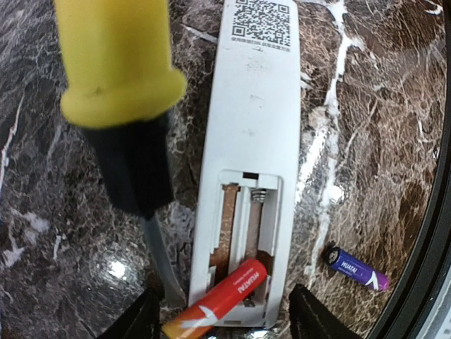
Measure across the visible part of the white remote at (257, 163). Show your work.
True size ≈ 3.5 cm
Opposite edges: (202, 158), (298, 167)
Size in pixels = sqrt((298 - 202)^2 + (167 - 158)^2) = 96 px
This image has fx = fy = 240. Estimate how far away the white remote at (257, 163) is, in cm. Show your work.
Depth = focal length * true size / size in pixels = 240 * 3.5 / 96 = 8.8 cm
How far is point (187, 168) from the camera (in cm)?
10.3
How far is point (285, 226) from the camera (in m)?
0.09
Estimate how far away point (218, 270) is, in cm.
8.9
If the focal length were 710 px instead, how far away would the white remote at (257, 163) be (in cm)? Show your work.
Depth = focal length * true size / size in pixels = 710 * 3.5 / 96 = 25.9 cm
